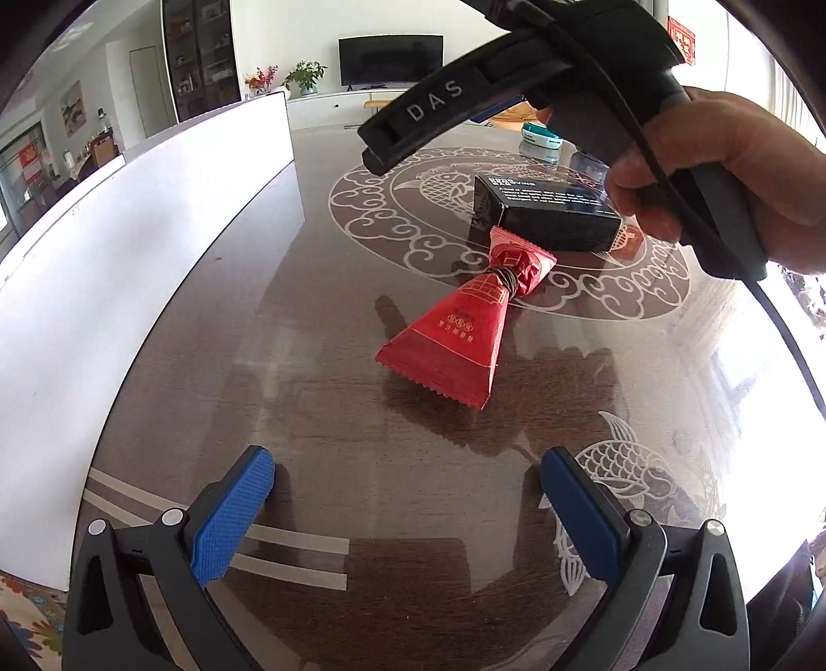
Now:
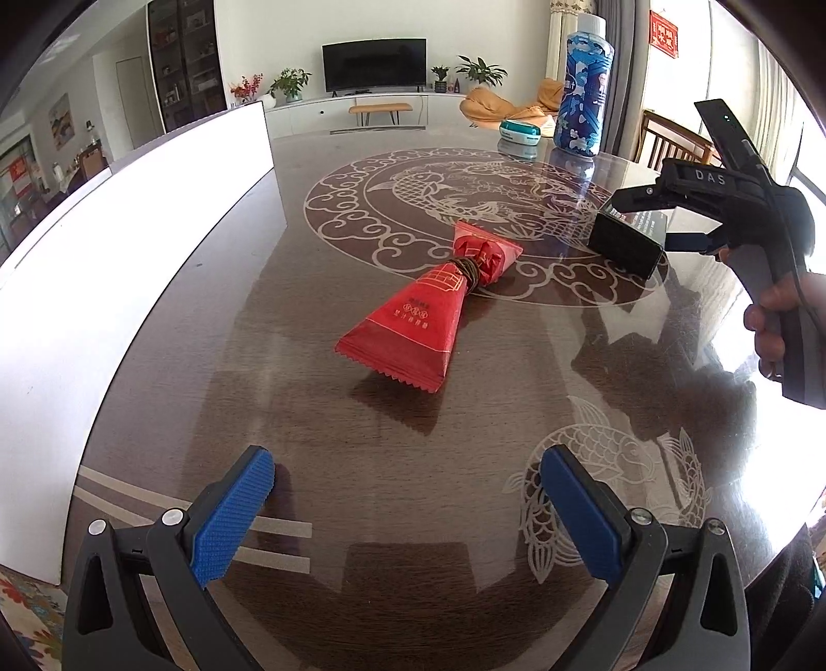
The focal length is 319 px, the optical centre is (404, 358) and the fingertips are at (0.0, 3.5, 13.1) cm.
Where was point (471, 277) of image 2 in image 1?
[510, 288]
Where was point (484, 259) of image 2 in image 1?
[523, 270]
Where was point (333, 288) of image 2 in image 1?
[364, 290]
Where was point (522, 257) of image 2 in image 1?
[555, 268]
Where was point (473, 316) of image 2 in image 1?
[509, 327]
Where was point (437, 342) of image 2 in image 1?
[482, 357]
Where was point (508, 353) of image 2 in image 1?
[543, 367]
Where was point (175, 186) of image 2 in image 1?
[194, 175]
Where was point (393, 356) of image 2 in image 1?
[437, 370]
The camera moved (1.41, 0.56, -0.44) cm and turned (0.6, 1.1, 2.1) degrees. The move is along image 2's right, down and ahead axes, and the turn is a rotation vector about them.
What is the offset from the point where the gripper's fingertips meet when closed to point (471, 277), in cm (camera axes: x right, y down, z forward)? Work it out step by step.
Match in image 1: (510, 288)
Lens distortion: too large to triangulate
Depth ≈ 15.2 cm
Right of the camera ≈ 3.3 cm
Down from the camera ≈ -4.0 cm
From the fingertips = (right, down, depth) − fingertips = (3.3, -4.0, 15.2) − (0.0, 3.5, 13.1) = (3.3, -7.5, 2.1) cm
Would closing now pinch that exact spot? no
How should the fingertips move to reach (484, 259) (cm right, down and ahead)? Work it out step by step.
Match in image 1: (523, 270)
Lens distortion: too large to triangulate
Depth ≈ 15.6 cm
Right of the camera ≈ 4.1 cm
Down from the camera ≈ -5.1 cm
From the fingertips = (right, down, depth) − fingertips = (4.1, -5.1, 15.6) − (0.0, 3.5, 13.1) = (4.1, -8.6, 2.5) cm
Would closing now pinch that exact spot? no
